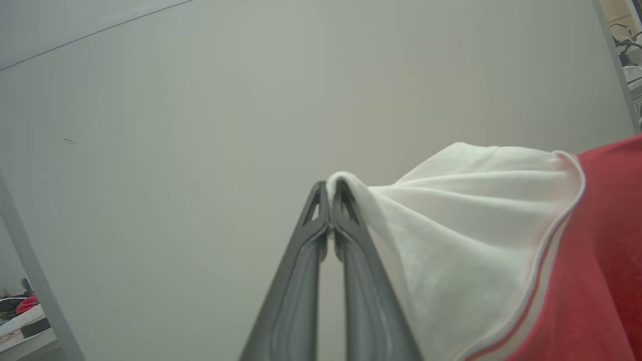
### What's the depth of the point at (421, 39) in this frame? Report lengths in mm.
Close to 396 mm.

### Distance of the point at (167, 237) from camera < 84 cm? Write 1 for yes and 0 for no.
1

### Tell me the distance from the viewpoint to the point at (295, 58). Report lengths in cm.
It's 39.3 cm away.

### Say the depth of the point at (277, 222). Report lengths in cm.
It's 39.8 cm away.

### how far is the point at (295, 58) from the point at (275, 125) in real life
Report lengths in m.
Around 0.113 m, point to point.

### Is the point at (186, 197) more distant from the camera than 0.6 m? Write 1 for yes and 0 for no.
0

